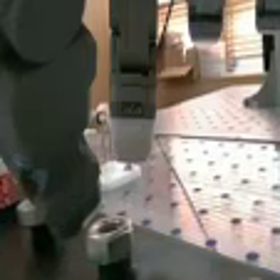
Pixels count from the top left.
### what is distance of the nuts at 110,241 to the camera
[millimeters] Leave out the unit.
137

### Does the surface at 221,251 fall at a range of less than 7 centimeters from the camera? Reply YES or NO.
NO

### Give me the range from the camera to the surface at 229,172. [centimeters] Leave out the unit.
26.1

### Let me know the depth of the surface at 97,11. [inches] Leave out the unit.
122.4

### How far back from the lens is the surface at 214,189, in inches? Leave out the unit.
9.3

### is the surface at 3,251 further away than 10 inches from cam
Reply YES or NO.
NO

